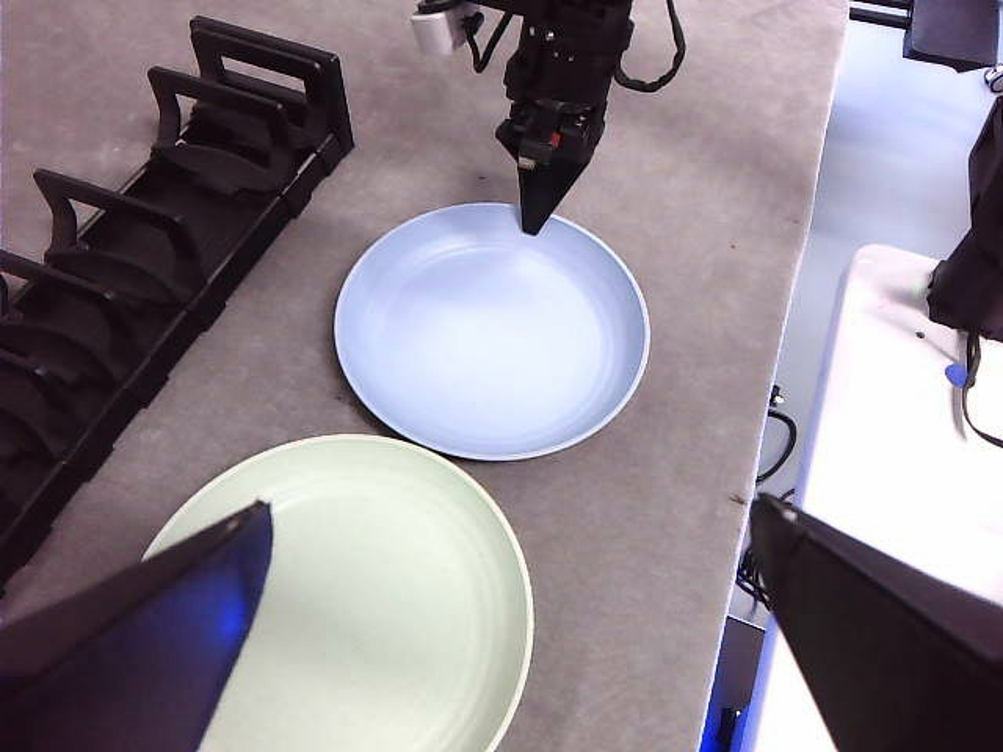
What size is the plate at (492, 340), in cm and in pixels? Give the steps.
Physical size ~ 19.9 cm
Opposite edges: (340, 296), (643, 370)
Apparent size = sqrt((643 - 340)**2 + (370 - 296)**2) = 312 px
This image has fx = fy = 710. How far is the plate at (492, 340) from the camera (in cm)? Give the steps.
Depth = focal length * physical size / apparent size = 710 * 19.9 / 312 = 45.3 cm
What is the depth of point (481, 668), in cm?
35.4
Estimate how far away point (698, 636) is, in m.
0.38
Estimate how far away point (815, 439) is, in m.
0.45
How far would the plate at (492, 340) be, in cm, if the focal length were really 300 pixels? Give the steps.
Depth = focal length * physical size / apparent size = 300 * 19.9 / 312 = 19.1 cm
